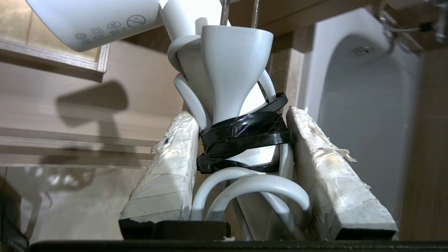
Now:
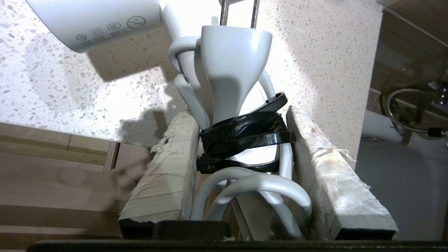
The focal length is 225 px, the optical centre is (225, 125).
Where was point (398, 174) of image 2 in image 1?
[378, 91]
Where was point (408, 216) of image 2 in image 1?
[385, 130]
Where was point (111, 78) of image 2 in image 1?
out of view
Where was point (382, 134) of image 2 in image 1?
[375, 40]
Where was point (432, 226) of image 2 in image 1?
[403, 135]
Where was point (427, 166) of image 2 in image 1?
[403, 77]
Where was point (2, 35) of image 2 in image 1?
out of view
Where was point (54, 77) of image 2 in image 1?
out of view
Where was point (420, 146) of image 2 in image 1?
[400, 57]
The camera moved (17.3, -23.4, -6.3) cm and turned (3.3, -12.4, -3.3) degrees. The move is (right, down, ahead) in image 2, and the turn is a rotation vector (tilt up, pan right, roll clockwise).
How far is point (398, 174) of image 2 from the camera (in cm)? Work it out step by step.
Match in image 1: (378, 91)
Lens distortion: small
Corrected for the turn = (378, 91) rotated by (-3.3, 12.4, 3.3) degrees = (463, 111)
Disparity in x = 463 - 398 = 65 px
Pixels from centre = 463 - 225 = 238 px
Depth = (focal length · move right - pixels from centre · move ahead) / disparity = (225 · 17.3 - 238 · (-6.3)) / 65 = (3892.5 - (-1499.4)) / 65 = 5391.9 / 65 = 83.0 cm
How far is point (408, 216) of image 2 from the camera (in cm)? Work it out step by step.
Match in image 1: (385, 130)
Lens distortion: too large to triangulate
Depth by eye ≈ 85.2 cm
